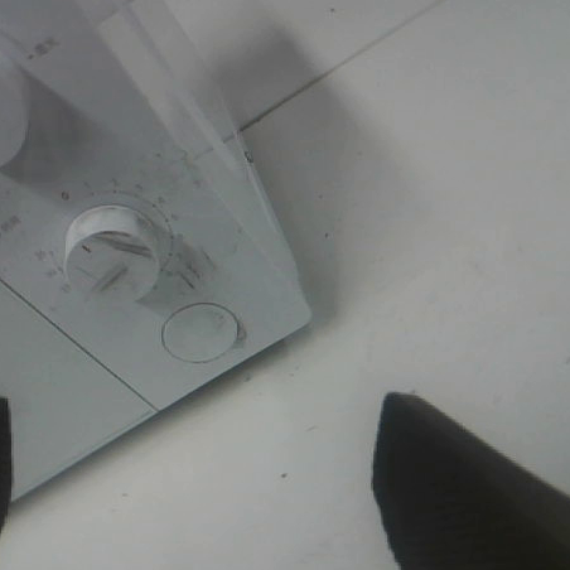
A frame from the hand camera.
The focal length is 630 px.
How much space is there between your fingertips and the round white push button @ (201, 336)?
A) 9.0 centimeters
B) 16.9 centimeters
B
